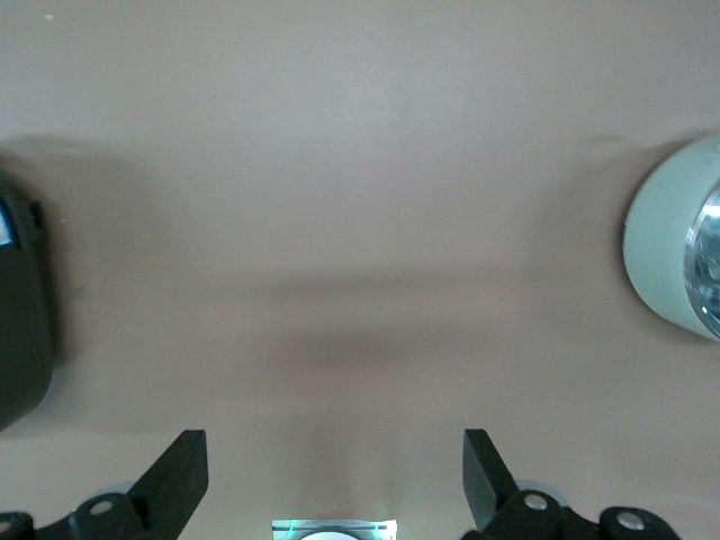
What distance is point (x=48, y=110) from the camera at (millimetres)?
541 millimetres
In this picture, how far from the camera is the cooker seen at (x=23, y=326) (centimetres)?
51.9 centimetres
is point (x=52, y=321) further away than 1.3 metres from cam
Nope
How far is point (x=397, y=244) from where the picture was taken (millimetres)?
572 millimetres
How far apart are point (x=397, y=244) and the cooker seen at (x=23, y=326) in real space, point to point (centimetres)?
46.8 centimetres
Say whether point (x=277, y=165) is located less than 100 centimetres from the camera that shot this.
Yep
